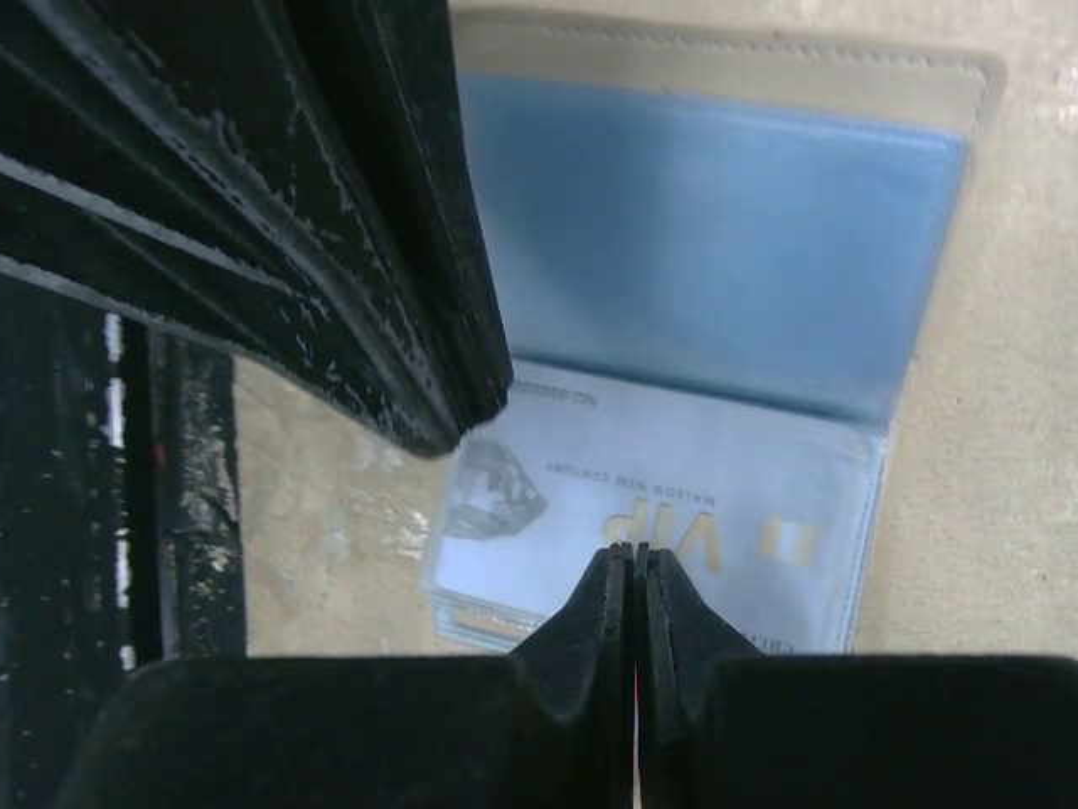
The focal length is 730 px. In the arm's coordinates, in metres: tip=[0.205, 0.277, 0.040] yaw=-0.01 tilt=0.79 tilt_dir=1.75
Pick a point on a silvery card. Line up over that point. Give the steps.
Silvery card: at (610, 462)
Going straight down, the gripper lands at: (659, 565)
Gap right in the image ≈ -0.008 m
Gap up in the image ≈ 0.026 m
Image right, in the arm's axes = (cos(yaw), sin(yaw)) = (cos(-0.01), sin(-0.01)) = (1.000, -0.010)
Image up, in the arm's axes = (-sin(yaw), cos(yaw)) = (0.010, 1.000)
Move = gap right × image right + gap up × image up = -0.008 × (1.000, -0.010) + 0.026 × (0.010, 1.000) = (-0.008, 0.026) m
Target = tip + move = (0.205, 0.277) + (-0.008, 0.026) = (0.197, 0.303) m
Distance to move = √((-0.008)² + 0.026²) = 0.027 m
Lined up before moving (within 0.02 m)? 0.027 ≥ 0.02, so no
